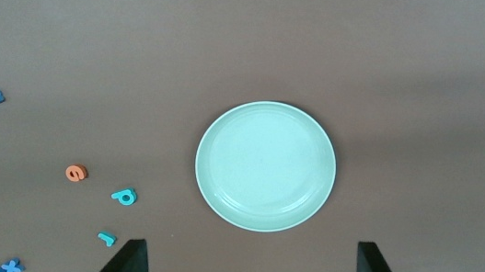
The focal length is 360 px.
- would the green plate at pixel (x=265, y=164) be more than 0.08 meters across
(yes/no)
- Yes.
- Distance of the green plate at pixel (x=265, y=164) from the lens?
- About 524 millimeters.
